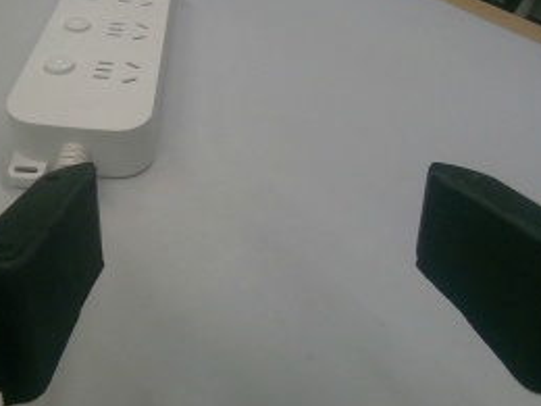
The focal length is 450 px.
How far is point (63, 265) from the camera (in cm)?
7.7
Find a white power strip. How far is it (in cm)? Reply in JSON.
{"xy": [82, 100], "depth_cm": 21.3}
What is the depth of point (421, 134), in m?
0.282
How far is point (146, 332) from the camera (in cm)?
17.2
